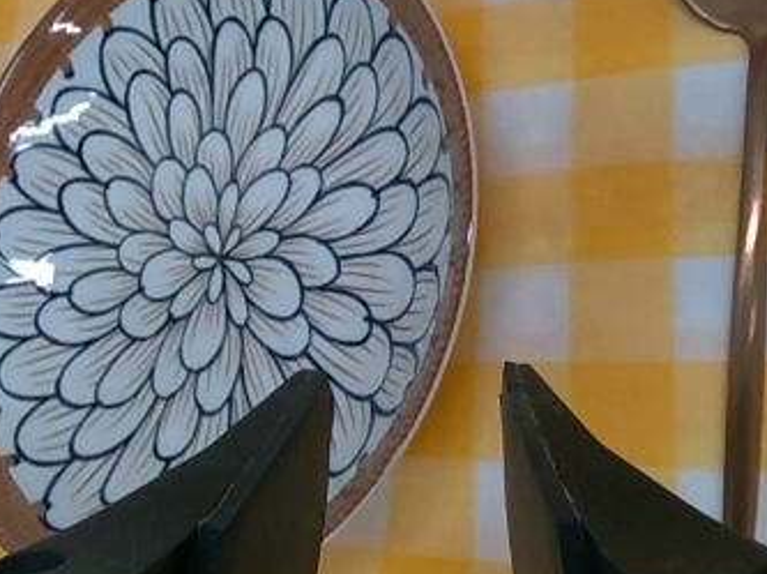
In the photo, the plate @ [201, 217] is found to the left of the gripper.
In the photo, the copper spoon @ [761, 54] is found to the right of the gripper.
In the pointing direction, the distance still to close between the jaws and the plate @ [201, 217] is 11.9 centimeters.
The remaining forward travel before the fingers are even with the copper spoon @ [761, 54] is 9.9 centimeters.
